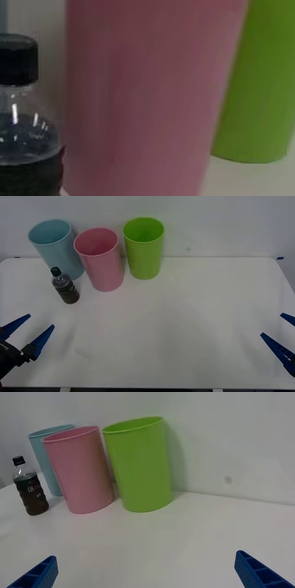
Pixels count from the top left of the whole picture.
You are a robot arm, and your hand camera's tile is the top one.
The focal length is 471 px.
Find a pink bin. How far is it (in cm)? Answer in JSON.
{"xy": [151, 73], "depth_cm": 35.9}
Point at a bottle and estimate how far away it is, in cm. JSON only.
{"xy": [11, 171], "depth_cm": 27.6}
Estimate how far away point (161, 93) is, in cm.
36.9
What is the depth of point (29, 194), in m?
0.291
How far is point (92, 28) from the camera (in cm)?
35.4
